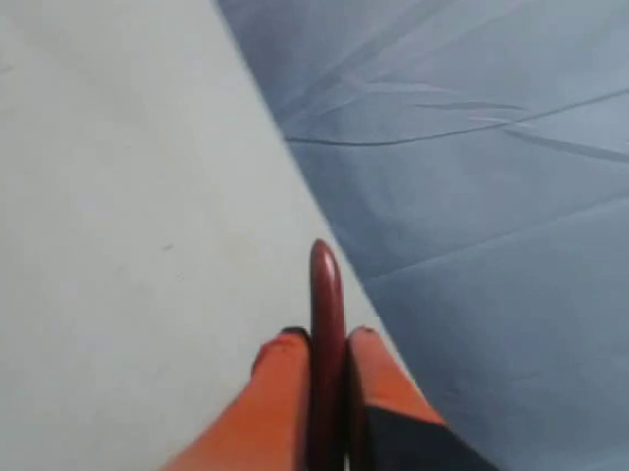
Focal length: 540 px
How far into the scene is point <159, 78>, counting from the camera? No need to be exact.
15 inches.
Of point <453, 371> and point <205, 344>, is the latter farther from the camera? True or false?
False.
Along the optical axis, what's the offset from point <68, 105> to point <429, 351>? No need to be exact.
20 inches.
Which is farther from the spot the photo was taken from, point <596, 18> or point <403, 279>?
Point <403, 279>.
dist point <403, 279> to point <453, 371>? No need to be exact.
7 inches.
